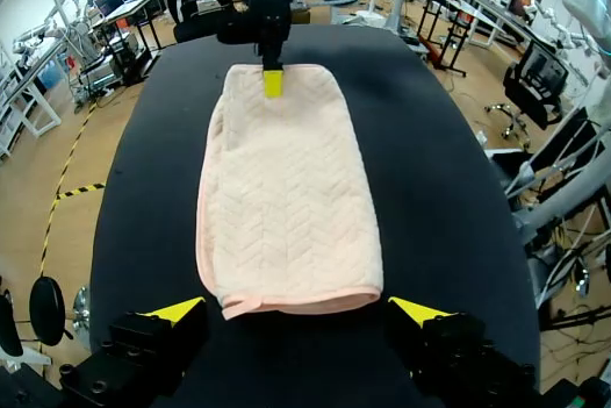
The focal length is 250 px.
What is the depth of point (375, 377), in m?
0.209
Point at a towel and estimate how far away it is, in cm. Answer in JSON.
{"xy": [290, 201], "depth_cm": 26.5}
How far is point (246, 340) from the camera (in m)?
0.232
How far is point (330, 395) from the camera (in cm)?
20.3
